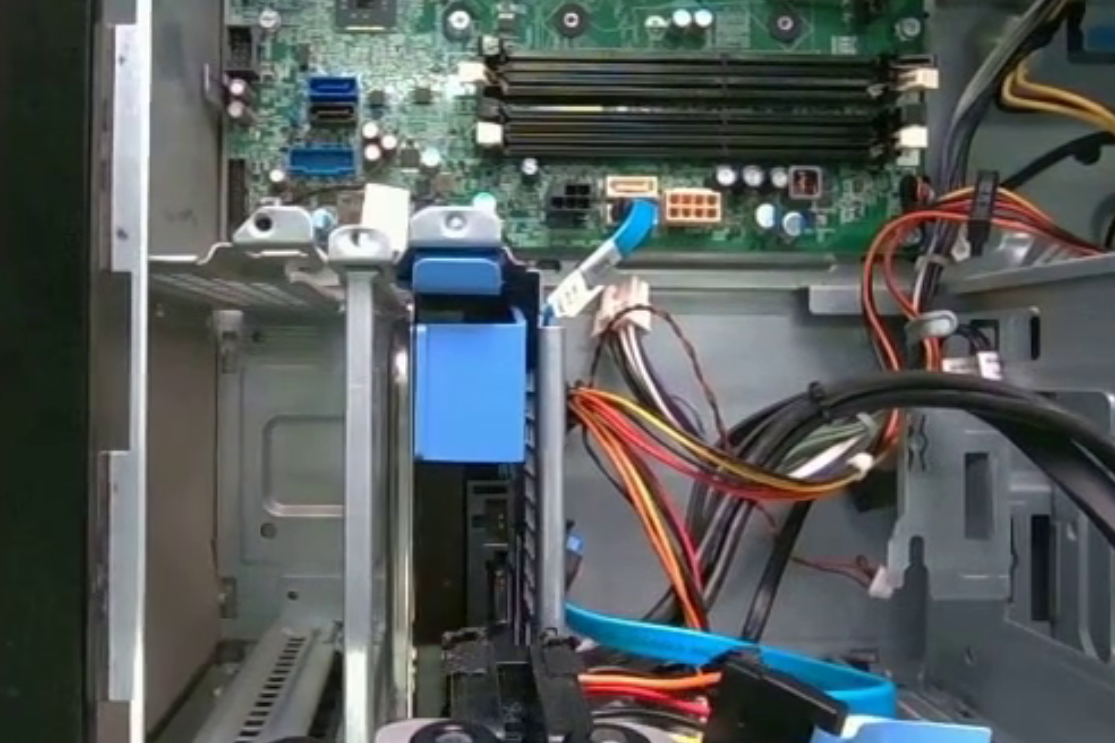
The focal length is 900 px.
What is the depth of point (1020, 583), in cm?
31.3
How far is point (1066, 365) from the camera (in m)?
0.245
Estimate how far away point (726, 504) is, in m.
0.268
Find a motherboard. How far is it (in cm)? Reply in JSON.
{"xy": [504, 3], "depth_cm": 31.5}
